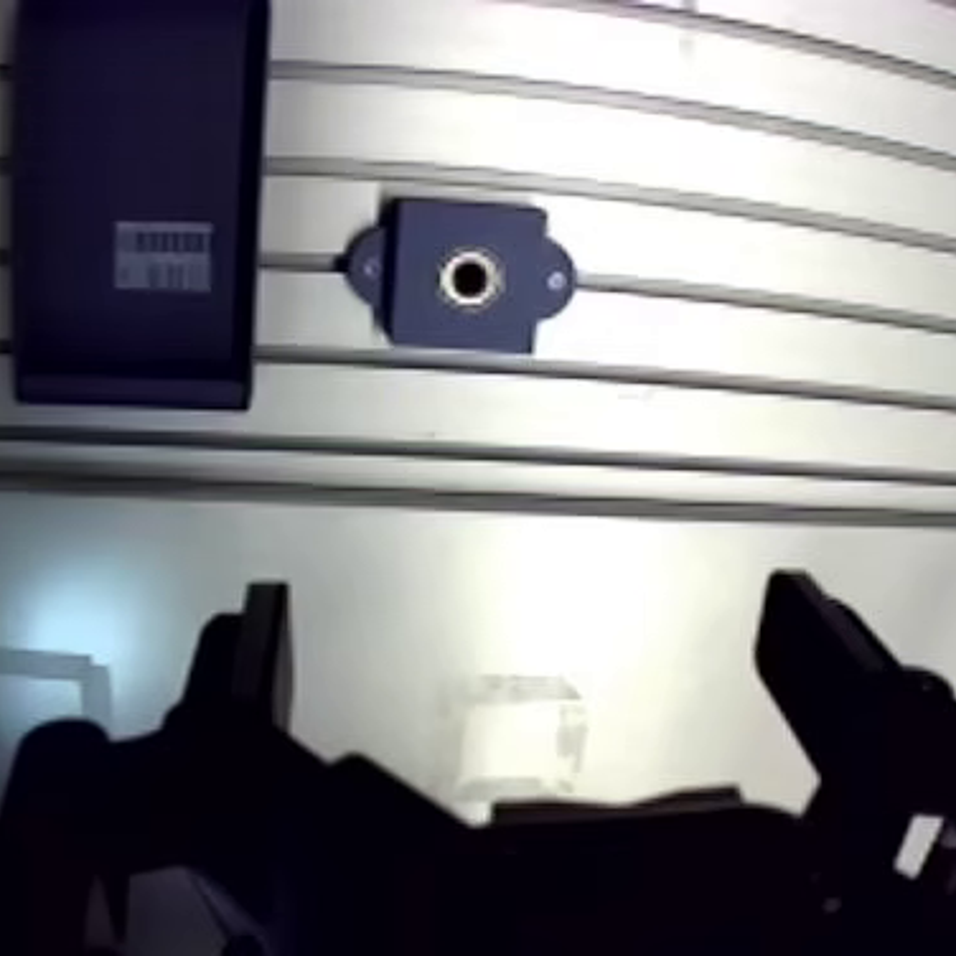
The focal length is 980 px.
Q: How wide is the white barcode label where the fingers would close on it? Use m.
A: roughly 0.034 metres
Q: Find the distance between the white barcode label and the camera. Use m.
A: roughly 0.485 metres
